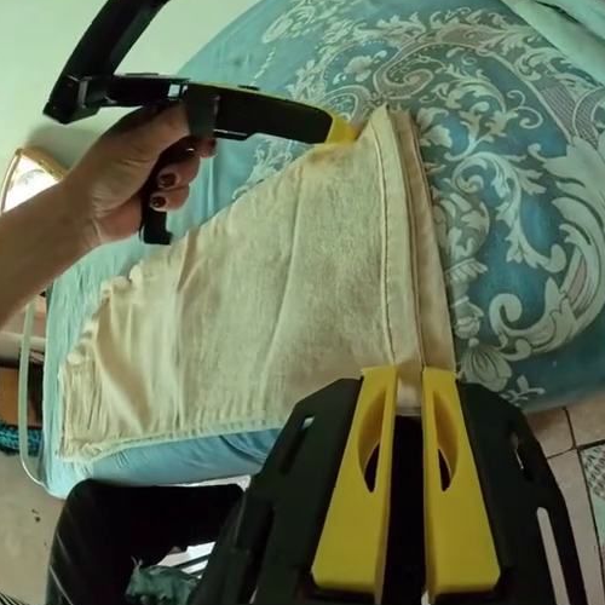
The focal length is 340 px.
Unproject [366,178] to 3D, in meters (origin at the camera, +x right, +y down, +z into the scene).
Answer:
(0.047, -0.102, 0.273)

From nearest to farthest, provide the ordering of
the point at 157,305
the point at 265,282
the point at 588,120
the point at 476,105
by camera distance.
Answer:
1. the point at 588,120
2. the point at 476,105
3. the point at 265,282
4. the point at 157,305

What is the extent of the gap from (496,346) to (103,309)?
71.4 cm

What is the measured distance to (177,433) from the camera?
0.356 metres

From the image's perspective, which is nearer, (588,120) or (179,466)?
(588,120)

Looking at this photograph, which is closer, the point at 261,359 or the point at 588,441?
the point at 261,359

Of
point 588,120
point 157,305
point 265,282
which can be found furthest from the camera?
point 157,305

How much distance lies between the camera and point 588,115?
0.552 ft

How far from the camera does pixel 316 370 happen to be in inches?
9.54

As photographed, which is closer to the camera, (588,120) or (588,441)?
(588,120)

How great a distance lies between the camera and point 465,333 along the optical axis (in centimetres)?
18.5

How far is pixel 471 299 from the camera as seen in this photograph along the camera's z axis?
18.6 cm

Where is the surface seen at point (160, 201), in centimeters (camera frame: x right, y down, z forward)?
(-10.8, -7.7, 25.1)

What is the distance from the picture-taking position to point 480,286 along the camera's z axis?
7.27 inches

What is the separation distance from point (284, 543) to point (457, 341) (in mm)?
164

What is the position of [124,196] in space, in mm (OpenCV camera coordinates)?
(-124, -75, 224)

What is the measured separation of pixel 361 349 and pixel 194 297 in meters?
0.244

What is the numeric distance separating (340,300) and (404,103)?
195 millimetres

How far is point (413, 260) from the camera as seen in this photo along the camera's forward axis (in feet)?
0.688

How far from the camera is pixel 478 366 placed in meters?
0.186

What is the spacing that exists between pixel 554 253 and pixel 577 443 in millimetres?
611

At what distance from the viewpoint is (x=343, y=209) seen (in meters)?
0.279

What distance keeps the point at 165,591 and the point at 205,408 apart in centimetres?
25.6
